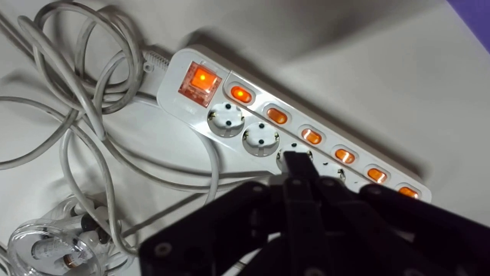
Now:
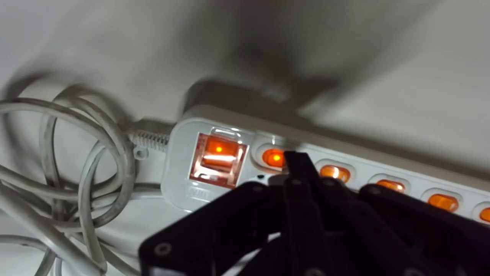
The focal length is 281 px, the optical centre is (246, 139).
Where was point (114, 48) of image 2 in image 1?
out of view
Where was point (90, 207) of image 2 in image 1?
[102, 99]
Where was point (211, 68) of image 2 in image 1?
[213, 20]
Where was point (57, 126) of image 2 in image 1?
[93, 32]
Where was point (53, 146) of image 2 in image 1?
[86, 46]
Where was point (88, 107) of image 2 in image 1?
[120, 23]
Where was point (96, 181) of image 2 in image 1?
[110, 82]
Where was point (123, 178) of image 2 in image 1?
[132, 82]
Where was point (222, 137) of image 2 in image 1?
[207, 68]
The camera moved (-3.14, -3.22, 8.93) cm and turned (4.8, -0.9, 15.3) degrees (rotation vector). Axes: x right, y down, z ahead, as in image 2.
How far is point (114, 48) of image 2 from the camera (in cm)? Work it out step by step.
Same point in image 1: out of view, so can't triangulate
Depth by eye ≈ 20.6 cm
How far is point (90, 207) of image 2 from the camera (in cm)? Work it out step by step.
Same point in image 1: (102, 99)
Lens distortion: small
With the camera's turn undone = (102, 99) rotated by (-4.8, 0.9, -15.3) degrees = (106, 161)
Shift in y = 161 − 207 = -46 px
Pixels from centre = 161 − 139 = 22 px
Depth = (focal length × move down − pixels from centre × move ahead) ÷ shift = (281 × (-3.22) − 22 × 8.93) ÷ (-46) = (-904.82 − 196.46) ÷ (-46) = -1101.28 ÷ (-46) = 23.9 cm
